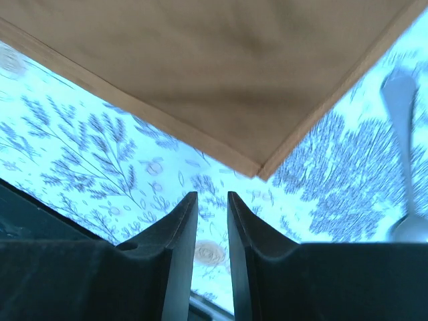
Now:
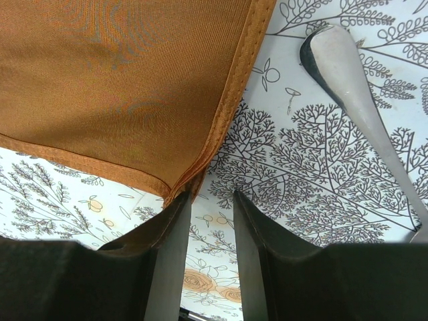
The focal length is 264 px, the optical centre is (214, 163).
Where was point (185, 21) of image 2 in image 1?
[324, 43]
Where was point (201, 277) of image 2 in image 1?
[217, 250]
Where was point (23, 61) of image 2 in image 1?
[179, 31]
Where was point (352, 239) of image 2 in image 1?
[357, 224]
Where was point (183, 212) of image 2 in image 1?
on the gripper
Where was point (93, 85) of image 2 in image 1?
[228, 65]
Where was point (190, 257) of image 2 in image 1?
[219, 229]
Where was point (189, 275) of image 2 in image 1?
[206, 248]
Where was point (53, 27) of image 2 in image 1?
[225, 15]
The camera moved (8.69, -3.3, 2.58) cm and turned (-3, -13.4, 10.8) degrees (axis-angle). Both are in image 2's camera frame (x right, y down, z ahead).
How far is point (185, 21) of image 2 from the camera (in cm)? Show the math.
In image 1: (324, 43)
Lens distortion: small
Corrected for the turn = (324, 43) rotated by (3, 13.4, -10.8) degrees = (379, -19)
Shift in x = 379 - 185 = 194 px
Pixels from centre = 379 - 214 = 165 px
Depth = (focal length * move right - pixels from centre * move ahead) / shift = (264 * 8.69 - 165 * 2.58) / 194 = (2294.16 - 425.7) / 194 = 1868.46 / 194 = 9.6 cm
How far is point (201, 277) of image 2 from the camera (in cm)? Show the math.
In image 1: (217, 250)
Lens distortion: small
Corrected for the turn = (217, 250) rotated by (3, 13.4, -10.8) degrees = (295, 230)
Shift in x = 295 - 201 = 94 px
Pixels from centre = 295 - 214 = 81 px
Depth = (focal length * move right - pixels from centre * move ahead) / shift = (264 * 8.69 - 81 * 2.58) / 94 = (2294.16 - 208.98) / 94 = 2085.18 / 94 = 22.2 cm
